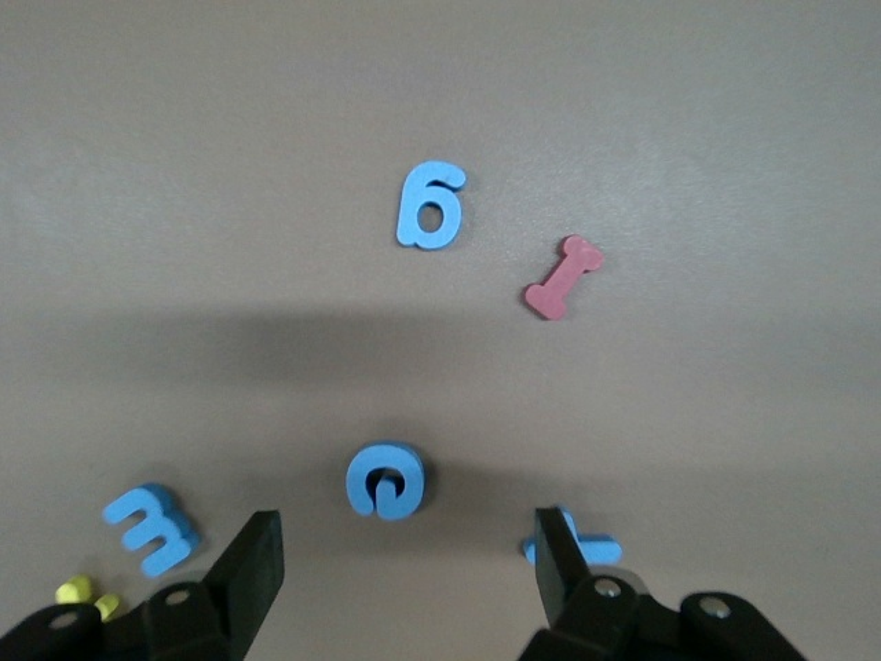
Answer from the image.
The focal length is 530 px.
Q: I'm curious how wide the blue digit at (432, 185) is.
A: 0.9 in
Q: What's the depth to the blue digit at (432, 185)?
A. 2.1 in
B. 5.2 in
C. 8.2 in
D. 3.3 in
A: C
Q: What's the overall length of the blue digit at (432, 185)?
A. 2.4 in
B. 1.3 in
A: B
